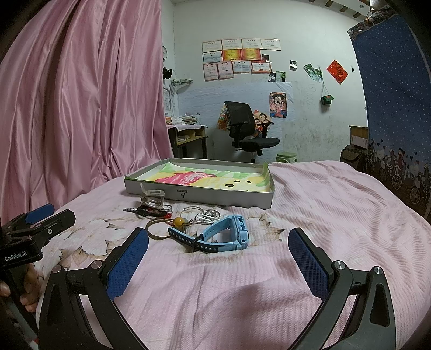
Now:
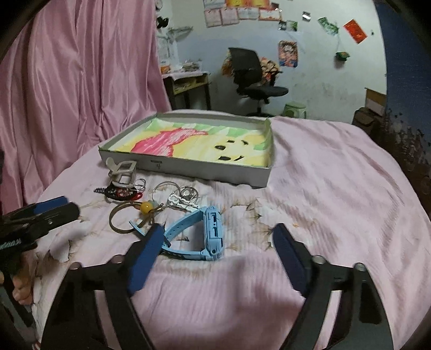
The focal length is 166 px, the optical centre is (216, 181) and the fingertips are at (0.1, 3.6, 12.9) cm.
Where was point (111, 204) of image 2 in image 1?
[144, 220]
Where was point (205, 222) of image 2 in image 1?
[234, 222]
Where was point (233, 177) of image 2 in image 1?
[244, 202]
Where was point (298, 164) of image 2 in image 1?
[293, 192]
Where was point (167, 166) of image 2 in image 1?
[190, 195]
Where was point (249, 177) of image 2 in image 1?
[257, 202]
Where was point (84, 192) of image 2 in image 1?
[114, 210]
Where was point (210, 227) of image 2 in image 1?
[238, 224]
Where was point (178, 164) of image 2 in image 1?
[200, 193]
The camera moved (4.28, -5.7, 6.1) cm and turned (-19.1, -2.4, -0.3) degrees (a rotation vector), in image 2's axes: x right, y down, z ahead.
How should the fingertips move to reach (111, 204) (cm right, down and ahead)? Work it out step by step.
Same point in image 1: (144, 220)
Lens distortion: too large to triangulate
Estimated depth: about 20.2 cm
Right of the camera: about -15.2 cm
Down from the camera: about 3.4 cm
Offset = (right, down, depth) - fingertips = (-15.2, 3.4, 20.2) - (0.1, 3.6, 12.9) = (-15.3, -0.2, 7.3) cm
Between the fingers? no
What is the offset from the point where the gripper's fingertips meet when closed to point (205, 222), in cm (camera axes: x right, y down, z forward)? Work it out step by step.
Same point in image 1: (234, 222)
Lens distortion: small
With the camera's turn undone = (234, 222) rotated by (19.1, 2.4, 0.3) degrees = (241, 166)
Parallax in y = 166 - 222 = -56 px
Pixels from centre = 166 - 181 = -15 px
Depth = (focal length * move down - pixels from centre * move ahead) / parallax = (166 * (-5.7) - (-15) * 6.1) / (-56) = (-946.2 - (-91.5)) / (-56) = -854.7 / (-56) = 15.3 cm
Right of the camera = (x - centre x) * depth / focal length = (205 - 216) * 15.3 / 166 = -1.0 cm
Down from the camera = (y - centre y) * depth / focal length = (222 - 181) * 15.3 / 166 = 3.8 cm
Offset = (right, down, depth) - fingertips = (-1.0, 3.8, 15.3) - (0.1, 3.6, 12.9) = (-1.1, 0.2, 2.4) cm
Between the fingers? no
